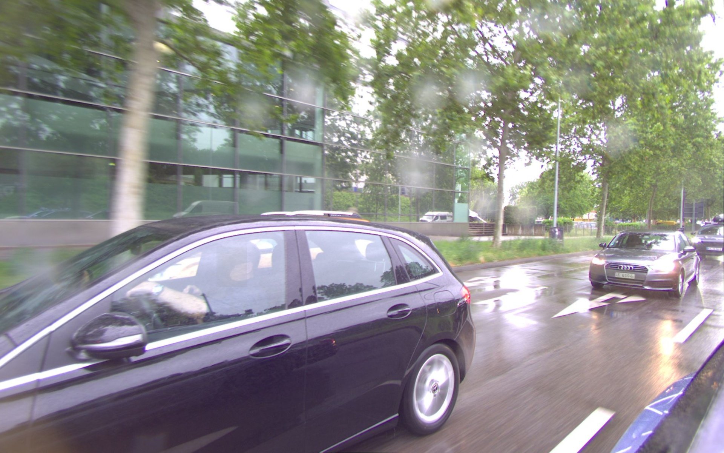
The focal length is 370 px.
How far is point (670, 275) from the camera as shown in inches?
305

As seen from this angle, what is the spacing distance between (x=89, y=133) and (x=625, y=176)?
121ft

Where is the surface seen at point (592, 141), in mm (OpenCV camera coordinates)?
(14891, -4900, 23682)

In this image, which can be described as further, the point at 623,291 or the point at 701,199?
the point at 701,199

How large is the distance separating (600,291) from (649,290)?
870 mm

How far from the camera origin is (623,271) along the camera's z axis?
8.20 metres

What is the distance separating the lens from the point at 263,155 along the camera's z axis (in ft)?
97.5

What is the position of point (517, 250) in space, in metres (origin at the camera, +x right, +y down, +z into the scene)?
(6.77, 1.17, 15.85)

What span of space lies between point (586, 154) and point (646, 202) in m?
21.7

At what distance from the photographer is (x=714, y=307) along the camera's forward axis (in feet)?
22.4

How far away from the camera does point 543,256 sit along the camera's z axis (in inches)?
627

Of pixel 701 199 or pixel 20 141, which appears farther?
pixel 701 199

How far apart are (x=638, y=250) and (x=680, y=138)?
84.0ft

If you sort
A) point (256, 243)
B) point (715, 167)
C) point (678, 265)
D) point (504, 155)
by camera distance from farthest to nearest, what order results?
point (715, 167), point (504, 155), point (678, 265), point (256, 243)

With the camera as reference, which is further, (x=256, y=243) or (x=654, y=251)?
(x=654, y=251)

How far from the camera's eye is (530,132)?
16436mm

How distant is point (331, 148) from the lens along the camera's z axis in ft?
94.3

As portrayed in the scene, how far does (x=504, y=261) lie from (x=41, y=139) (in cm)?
1755

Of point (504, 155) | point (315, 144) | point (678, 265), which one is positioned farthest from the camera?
point (315, 144)

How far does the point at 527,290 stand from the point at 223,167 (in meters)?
14.6

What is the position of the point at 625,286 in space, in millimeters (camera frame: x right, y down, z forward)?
(5885, 1352, 8197)

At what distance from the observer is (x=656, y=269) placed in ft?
25.7

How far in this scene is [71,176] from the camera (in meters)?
14.4
